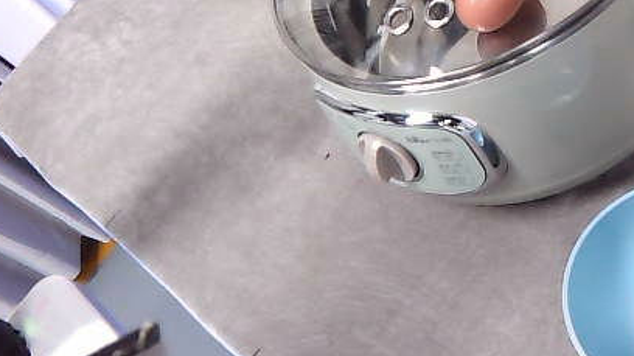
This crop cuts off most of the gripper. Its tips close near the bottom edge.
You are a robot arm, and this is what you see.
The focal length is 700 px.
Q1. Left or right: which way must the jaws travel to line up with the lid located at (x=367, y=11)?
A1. left

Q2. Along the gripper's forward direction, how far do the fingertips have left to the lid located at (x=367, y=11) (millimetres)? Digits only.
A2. 374

